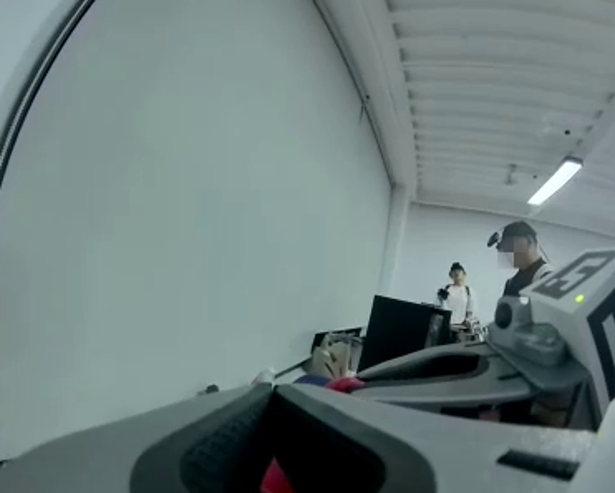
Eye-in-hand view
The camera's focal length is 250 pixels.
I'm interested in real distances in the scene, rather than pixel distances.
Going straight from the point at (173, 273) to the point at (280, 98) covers 82.4 cm.
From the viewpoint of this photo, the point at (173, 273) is 62.1 cm away.
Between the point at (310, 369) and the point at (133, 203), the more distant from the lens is the point at (310, 369).
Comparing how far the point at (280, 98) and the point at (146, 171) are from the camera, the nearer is the point at (146, 171).
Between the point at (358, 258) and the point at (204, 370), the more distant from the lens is the point at (358, 258).
